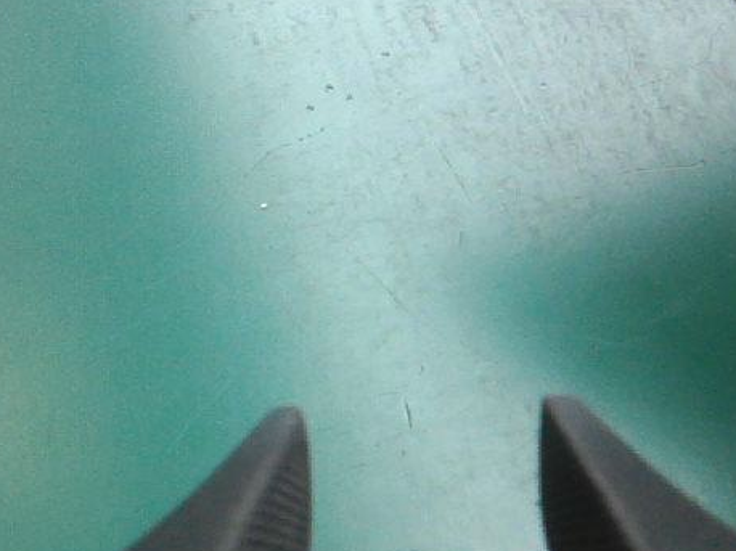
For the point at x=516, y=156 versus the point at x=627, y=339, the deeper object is the point at x=516, y=156.
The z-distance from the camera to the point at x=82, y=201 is 316 mm.
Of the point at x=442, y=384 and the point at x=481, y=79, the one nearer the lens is the point at x=442, y=384.
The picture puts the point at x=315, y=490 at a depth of 251 mm.
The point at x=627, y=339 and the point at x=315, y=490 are 114 mm apart.
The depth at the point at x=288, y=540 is 104 mm.
